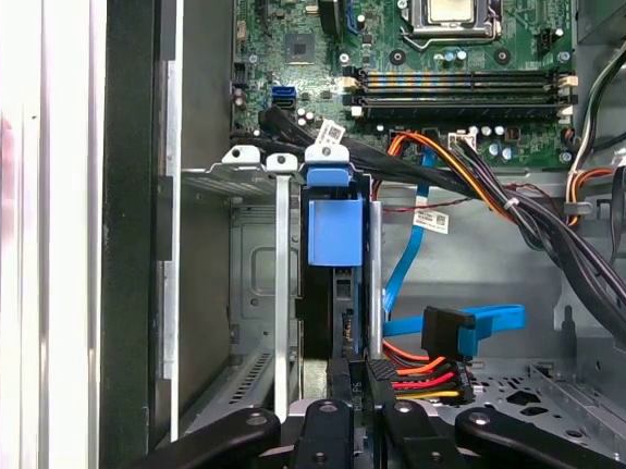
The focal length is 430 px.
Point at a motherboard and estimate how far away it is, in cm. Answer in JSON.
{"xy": [445, 44], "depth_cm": 31.2}
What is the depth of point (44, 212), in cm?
34.3
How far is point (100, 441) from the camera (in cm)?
15.6
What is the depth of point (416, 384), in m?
0.17
